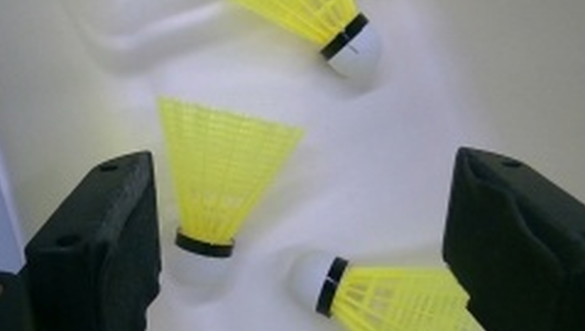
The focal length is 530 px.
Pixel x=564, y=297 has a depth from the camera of 7.6 cm.
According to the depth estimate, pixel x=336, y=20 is 24.5 cm from the camera.
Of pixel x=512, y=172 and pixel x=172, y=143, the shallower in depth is pixel x=512, y=172.
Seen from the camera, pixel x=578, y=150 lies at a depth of 22.4 cm.
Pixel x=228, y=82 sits 26.8 cm from the camera.
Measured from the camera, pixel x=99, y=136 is 25.4 cm away.
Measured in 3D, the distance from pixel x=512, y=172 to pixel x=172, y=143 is 15.2 cm.
